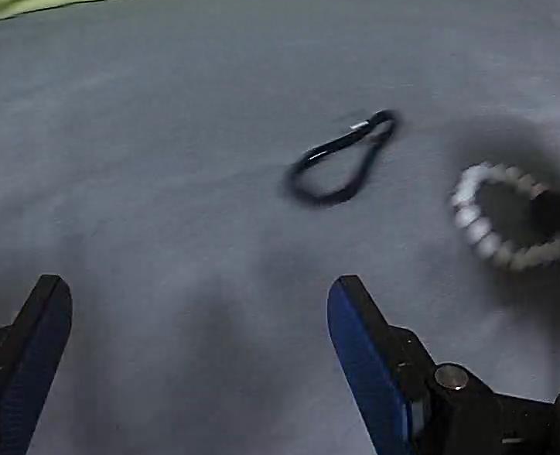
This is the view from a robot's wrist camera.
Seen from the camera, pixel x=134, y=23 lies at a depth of 30cm.
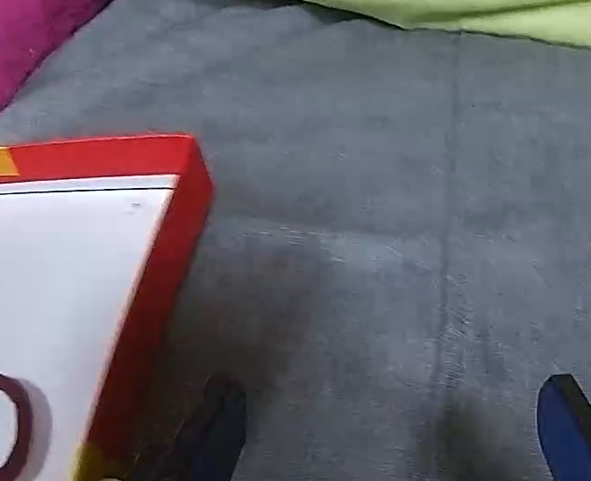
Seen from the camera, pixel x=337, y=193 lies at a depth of 25cm.
